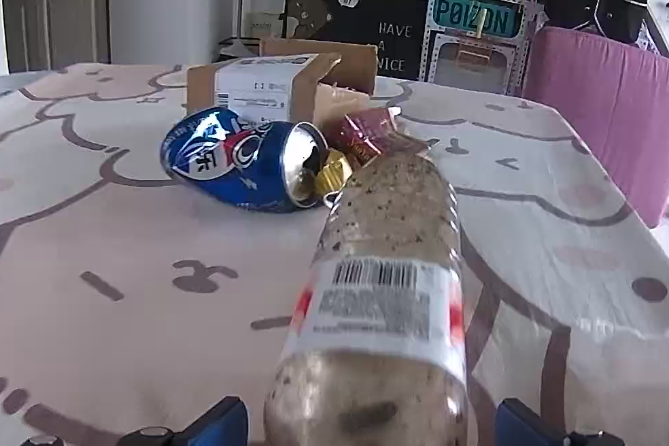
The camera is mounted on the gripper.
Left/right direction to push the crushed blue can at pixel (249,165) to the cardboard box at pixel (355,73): right.
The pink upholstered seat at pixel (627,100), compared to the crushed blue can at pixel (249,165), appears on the right side in the image.
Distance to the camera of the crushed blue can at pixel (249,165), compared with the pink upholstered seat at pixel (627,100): closer.
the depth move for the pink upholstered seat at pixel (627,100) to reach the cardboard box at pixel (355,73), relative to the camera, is closer
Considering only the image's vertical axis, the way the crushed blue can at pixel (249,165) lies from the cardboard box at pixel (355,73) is down.
